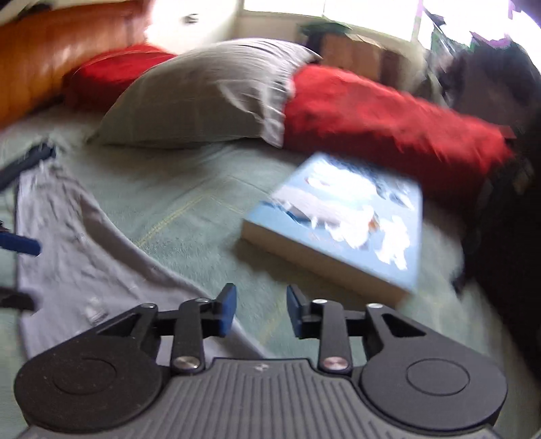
(1) From where this photo was taken, how far away is the garment at (68, 257) (mm)? Tell me briefly.
Solution: About 205mm from the camera.
(2) please estimate depth for the red blanket at (389, 115)
[mm] Answer in a sentence.
Solution: It's about 452mm away.
(3) What distance separates the surface at (277, 198) from the camera (mm)? Tell me briefly.
Solution: About 287mm.
(4) From where the camera sits, does the blue paperback book at (348, 216) lie nearer than the grey pillow at (210, 98)?
Solution: yes
(5) Find the distance between the surface at (436, 279) and the camera. [mm] Tell me briefly.
Solution: 235mm, roughly.
(6) Distance of the surface at (76, 91) from camera < 400mm?
Solution: no
(7) For this image, determine the depth of the surface at (85, 261). [mm] Tell me briefly.
Solution: 205mm.
